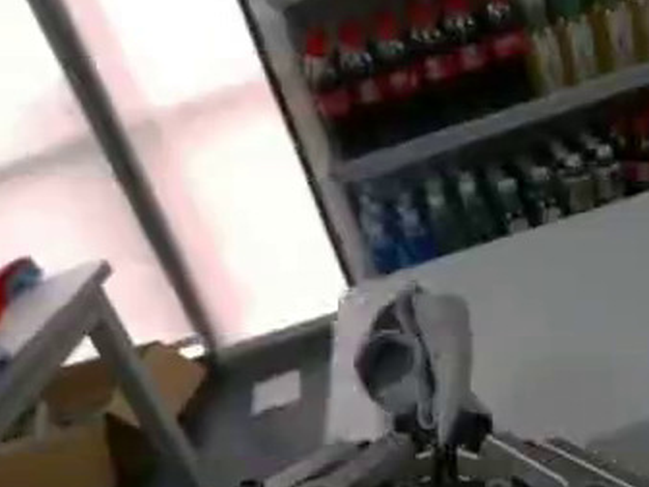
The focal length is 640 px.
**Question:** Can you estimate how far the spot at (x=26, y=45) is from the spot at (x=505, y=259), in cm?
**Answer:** 180 cm.

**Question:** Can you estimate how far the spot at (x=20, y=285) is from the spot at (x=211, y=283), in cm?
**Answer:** 109 cm.

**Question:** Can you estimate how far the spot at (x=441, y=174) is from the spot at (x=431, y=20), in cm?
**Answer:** 36 cm.

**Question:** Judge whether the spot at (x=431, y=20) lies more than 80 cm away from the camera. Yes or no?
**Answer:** Yes.

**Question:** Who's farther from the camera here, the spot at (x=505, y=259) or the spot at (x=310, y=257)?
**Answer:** The spot at (x=310, y=257).

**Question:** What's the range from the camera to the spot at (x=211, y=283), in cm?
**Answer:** 215 cm.

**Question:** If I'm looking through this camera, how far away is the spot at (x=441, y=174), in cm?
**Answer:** 147 cm.

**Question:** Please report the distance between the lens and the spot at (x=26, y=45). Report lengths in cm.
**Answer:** 192 cm.

